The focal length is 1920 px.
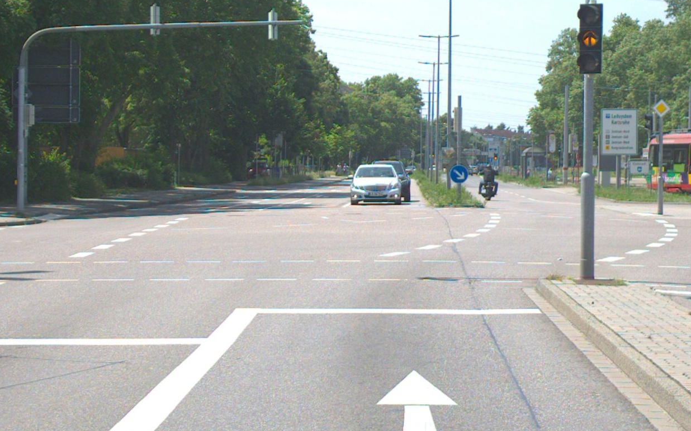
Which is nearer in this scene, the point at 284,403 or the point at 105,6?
the point at 284,403

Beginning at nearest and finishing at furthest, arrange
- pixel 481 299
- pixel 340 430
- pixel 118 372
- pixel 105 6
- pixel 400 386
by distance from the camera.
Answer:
pixel 340 430, pixel 400 386, pixel 118 372, pixel 481 299, pixel 105 6

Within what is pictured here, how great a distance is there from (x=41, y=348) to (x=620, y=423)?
6122mm

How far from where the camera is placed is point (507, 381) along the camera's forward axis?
43.2 feet

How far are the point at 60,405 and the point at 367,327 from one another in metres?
5.71

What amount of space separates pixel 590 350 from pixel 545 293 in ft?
20.5

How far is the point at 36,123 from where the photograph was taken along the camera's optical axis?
221ft

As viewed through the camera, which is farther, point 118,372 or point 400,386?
point 118,372

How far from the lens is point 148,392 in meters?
12.6

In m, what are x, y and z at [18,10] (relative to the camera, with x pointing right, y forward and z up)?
(-9.36, 55.12, 5.83)

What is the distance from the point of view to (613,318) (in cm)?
1687

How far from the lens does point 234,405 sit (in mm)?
11942

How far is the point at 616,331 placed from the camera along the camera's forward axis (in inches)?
619

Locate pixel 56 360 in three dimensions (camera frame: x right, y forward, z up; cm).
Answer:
(-220, 1460, -109)

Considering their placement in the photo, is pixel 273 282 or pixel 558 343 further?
pixel 273 282

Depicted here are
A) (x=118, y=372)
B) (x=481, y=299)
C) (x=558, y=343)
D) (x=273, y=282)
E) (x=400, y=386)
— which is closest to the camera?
(x=400, y=386)

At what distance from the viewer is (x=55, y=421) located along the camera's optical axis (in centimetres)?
1133

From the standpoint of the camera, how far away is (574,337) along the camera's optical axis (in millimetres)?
16294

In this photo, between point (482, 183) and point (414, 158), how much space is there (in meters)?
4.18

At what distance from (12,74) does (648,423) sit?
57.6 m

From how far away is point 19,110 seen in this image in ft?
201

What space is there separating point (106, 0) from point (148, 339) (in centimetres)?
4283

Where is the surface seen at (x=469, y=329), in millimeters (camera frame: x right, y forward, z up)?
(1122, 17228, -1019)
